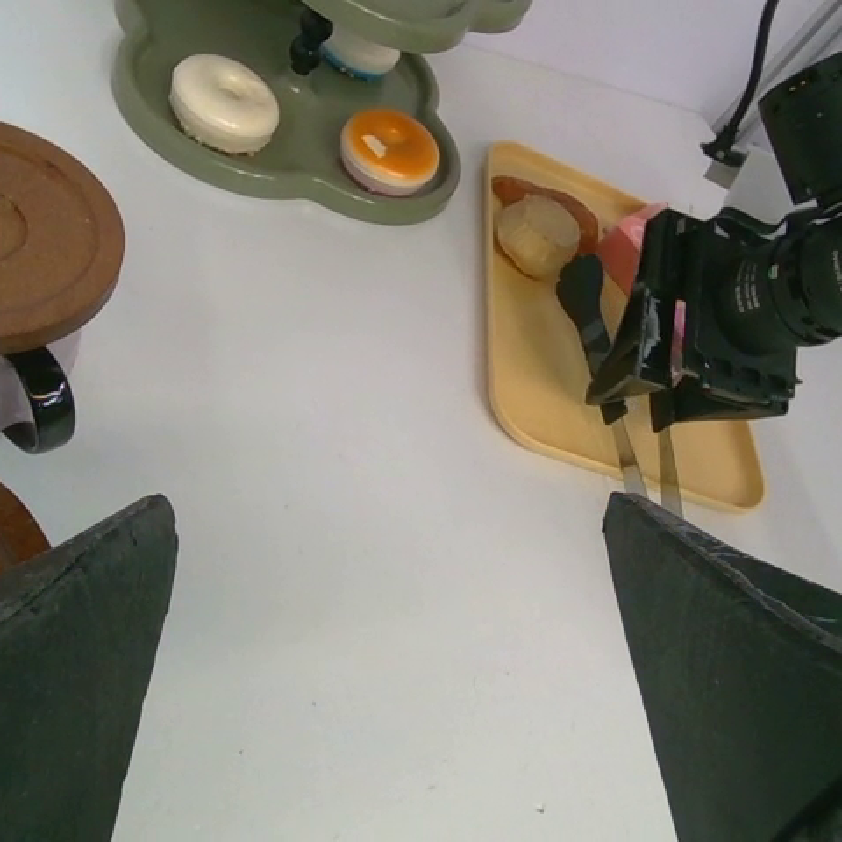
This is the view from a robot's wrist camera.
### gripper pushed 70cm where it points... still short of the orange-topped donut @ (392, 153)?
nope

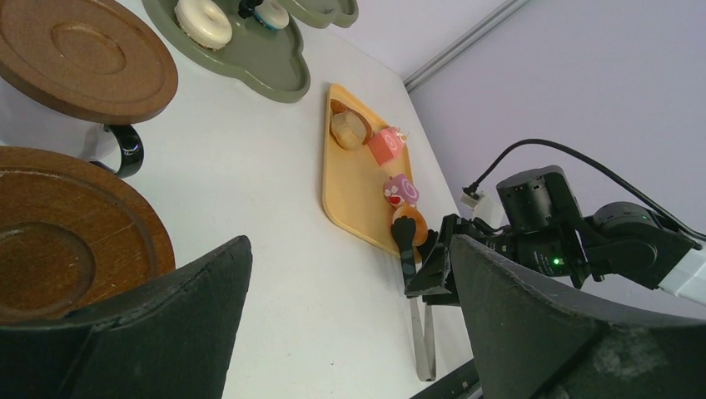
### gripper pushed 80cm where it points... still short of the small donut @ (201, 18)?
nope

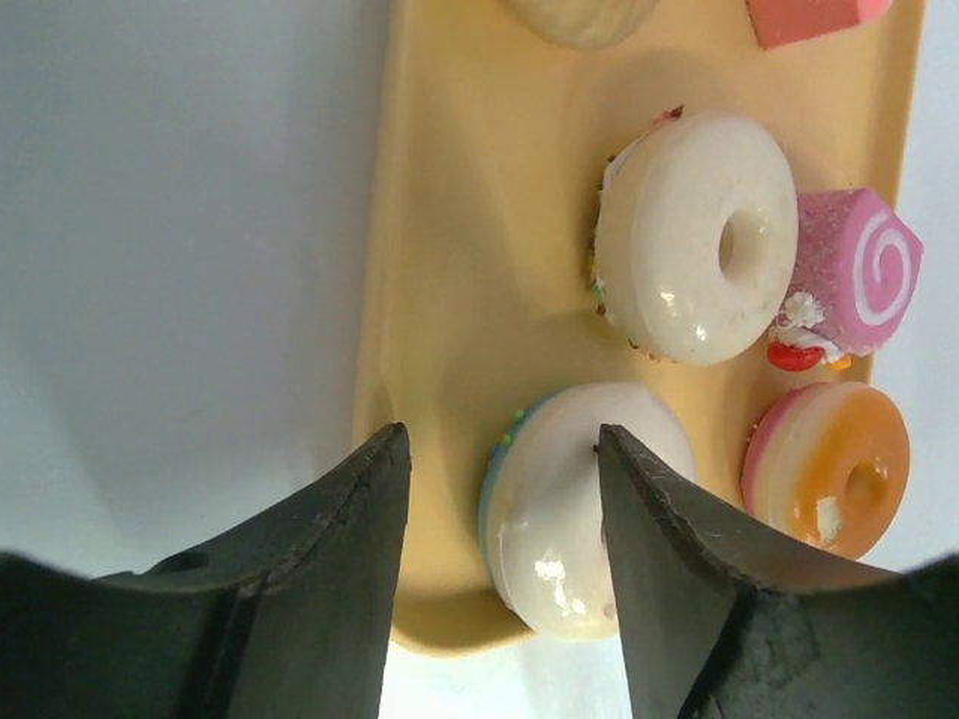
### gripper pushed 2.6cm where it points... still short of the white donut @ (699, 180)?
yep

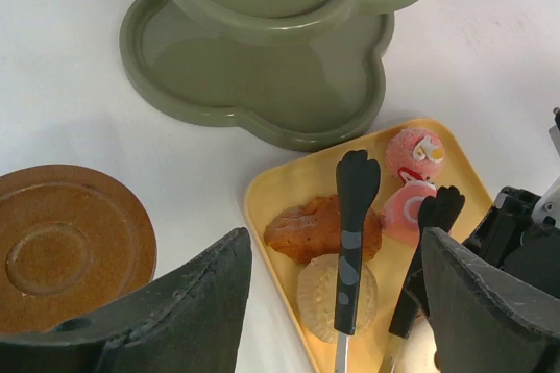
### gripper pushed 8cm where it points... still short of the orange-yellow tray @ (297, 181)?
yep

